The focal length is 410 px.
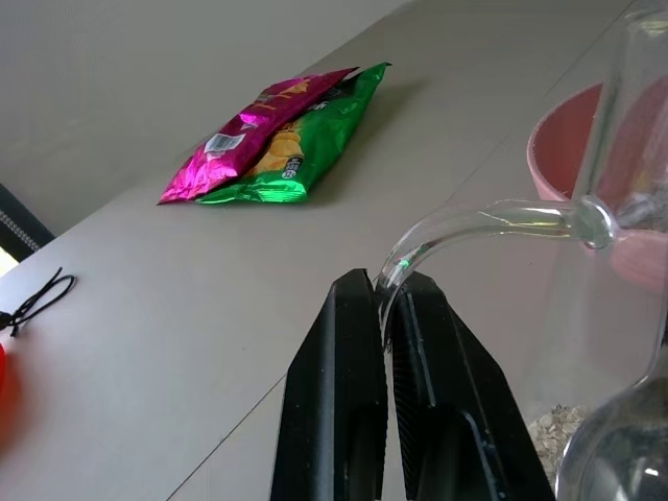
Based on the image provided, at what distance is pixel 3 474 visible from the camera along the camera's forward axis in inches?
8.81

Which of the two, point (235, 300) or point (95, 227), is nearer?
point (235, 300)

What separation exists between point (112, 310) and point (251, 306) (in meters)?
0.134

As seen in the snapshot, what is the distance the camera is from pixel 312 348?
0.069 metres

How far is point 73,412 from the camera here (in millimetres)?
241

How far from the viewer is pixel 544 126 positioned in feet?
0.575

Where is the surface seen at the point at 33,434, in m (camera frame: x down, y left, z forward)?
(0.109, 0.177, 0.239)

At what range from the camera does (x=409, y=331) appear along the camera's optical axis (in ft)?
0.233

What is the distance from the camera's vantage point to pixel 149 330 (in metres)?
0.275

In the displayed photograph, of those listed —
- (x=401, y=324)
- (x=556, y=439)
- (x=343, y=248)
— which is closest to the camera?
(x=401, y=324)

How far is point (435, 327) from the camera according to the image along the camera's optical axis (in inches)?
2.78

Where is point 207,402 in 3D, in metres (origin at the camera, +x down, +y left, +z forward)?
(0.078, 0.065, 0.210)

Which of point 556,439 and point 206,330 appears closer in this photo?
point 556,439

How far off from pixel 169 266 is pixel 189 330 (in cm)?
9.1

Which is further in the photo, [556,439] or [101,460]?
[101,460]

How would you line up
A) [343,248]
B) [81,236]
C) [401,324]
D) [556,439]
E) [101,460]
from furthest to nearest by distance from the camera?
[81,236] > [343,248] > [101,460] > [556,439] > [401,324]

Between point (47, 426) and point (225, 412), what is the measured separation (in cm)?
12.6

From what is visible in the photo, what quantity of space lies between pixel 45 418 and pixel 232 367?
0.130 meters

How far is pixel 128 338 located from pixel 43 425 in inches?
2.63

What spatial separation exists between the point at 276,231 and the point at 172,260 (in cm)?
9.6

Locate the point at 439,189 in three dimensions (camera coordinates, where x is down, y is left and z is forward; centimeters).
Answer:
(-4.1, -7.0, 27.4)

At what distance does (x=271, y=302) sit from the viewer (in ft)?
0.818

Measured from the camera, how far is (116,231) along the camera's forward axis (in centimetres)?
42.7
